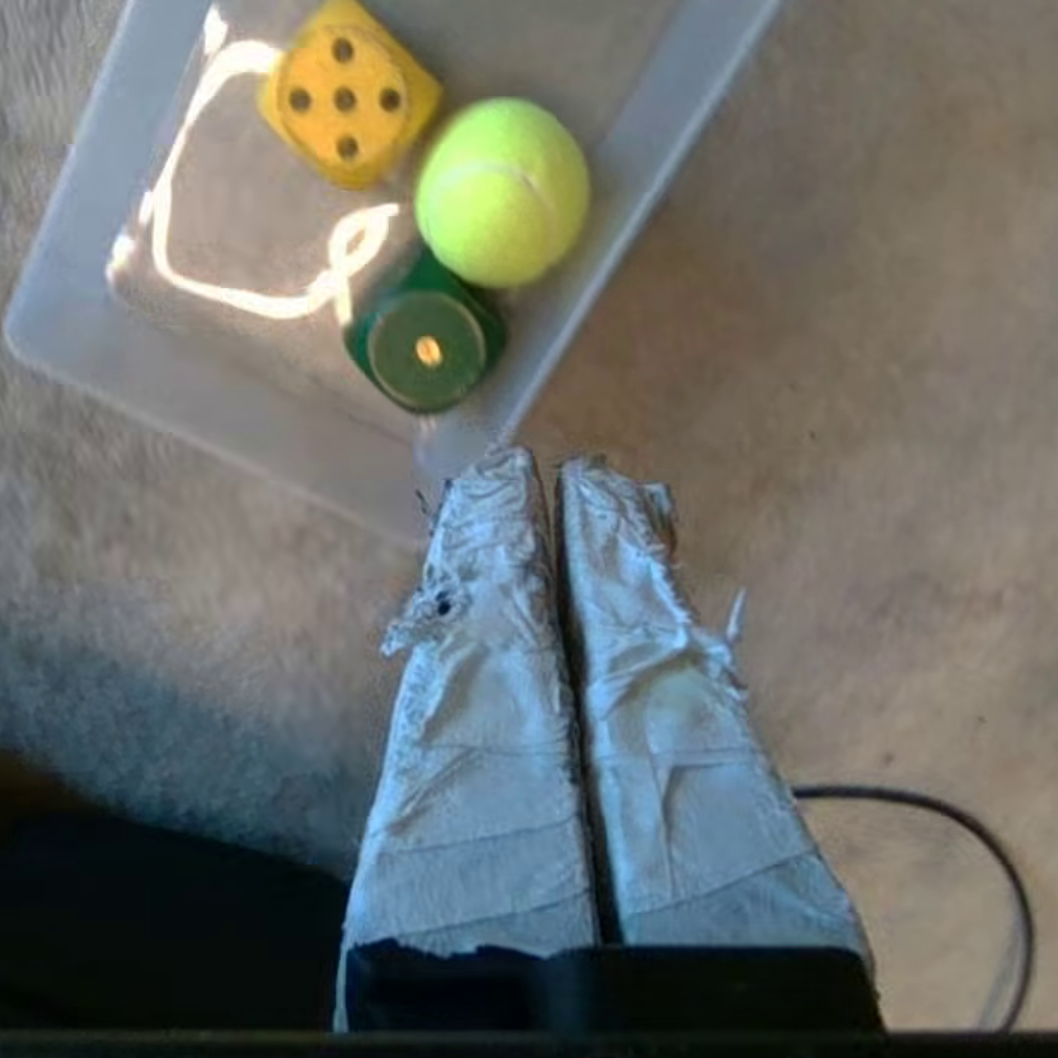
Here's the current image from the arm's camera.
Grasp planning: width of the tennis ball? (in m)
About 0.064 m.
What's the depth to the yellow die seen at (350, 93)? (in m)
About 0.330 m.
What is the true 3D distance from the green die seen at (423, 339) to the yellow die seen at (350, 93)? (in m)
About 0.089 m.
